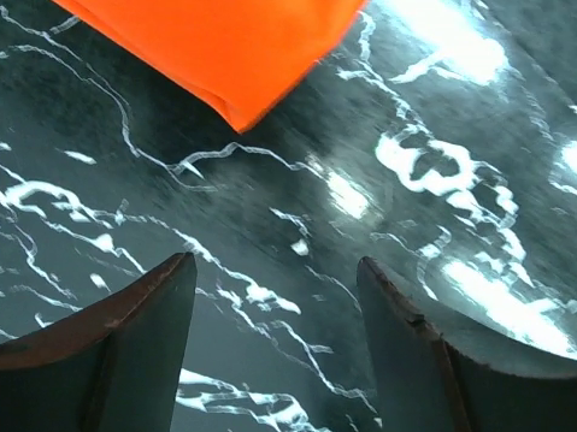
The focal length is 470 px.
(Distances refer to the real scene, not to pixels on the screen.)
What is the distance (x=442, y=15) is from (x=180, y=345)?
0.137 m

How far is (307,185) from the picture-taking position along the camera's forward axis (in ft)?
0.620

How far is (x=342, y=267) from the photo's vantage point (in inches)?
8.34

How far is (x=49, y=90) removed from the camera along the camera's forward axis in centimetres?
16.2

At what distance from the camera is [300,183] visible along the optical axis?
7.40 inches

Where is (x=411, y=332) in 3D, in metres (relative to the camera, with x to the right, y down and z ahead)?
(0.024, 0.023, 0.093)

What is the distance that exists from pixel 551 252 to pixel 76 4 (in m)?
0.215

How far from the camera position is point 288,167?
184mm

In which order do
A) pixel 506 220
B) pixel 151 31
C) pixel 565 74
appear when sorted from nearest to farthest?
pixel 151 31, pixel 565 74, pixel 506 220

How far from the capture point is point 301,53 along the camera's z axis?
148 millimetres

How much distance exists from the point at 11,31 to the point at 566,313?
0.270 m

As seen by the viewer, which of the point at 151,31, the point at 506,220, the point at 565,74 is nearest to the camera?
the point at 151,31

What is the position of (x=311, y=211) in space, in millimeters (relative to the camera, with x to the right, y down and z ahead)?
(9, -2, 195)

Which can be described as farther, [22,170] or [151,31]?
[22,170]

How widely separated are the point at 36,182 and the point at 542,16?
0.195 meters

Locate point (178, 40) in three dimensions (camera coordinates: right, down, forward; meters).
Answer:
(-0.033, -0.054, 0.142)

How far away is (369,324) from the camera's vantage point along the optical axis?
0.459 feet

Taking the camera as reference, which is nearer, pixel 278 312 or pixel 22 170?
pixel 22 170

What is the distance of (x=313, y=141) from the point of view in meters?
0.179

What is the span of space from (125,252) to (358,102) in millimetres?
114

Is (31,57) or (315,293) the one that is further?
(315,293)

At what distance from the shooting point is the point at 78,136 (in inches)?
6.76

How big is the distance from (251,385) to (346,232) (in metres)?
0.104
